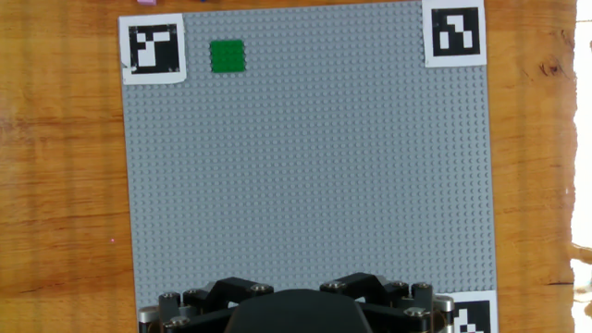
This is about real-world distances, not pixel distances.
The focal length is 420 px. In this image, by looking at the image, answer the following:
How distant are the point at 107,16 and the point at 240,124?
178 mm

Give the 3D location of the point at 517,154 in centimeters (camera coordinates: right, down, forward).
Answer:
(23.1, -1.8, 44.5)

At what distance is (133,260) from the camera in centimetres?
44.2

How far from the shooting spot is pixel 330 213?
0.44 meters

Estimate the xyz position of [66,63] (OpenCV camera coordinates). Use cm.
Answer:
(-24.4, -11.4, 43.7)

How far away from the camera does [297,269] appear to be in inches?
17.46

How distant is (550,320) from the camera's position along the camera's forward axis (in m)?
0.45

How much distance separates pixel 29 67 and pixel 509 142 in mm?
511

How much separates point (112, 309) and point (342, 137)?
30.3 cm

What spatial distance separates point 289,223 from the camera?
17.44 inches

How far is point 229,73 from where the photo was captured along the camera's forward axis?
439mm

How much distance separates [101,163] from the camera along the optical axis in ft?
1.44

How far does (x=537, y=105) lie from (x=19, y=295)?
1.914 ft

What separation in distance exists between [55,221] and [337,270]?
11.86 inches

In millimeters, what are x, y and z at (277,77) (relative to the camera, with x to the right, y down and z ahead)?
(-24, -100, 440)

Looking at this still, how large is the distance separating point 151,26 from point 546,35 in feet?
1.36

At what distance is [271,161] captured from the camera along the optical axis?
442mm

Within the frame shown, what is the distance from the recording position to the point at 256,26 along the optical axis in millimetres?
439
